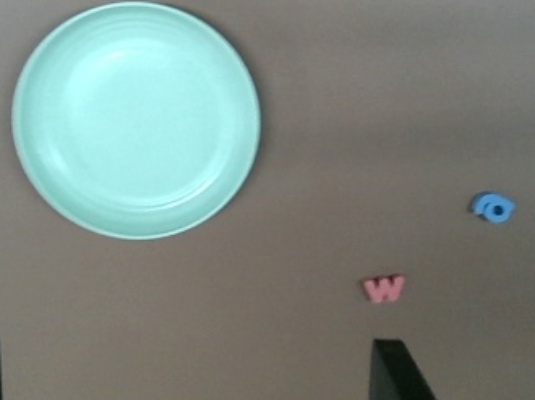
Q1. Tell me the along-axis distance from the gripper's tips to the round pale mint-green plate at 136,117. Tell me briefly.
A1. Still 378 millimeters.

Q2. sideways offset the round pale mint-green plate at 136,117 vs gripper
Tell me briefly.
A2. That's 67 millimeters left.

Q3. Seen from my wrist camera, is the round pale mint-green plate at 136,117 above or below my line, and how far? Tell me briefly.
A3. Estimate: 41 millimeters up.

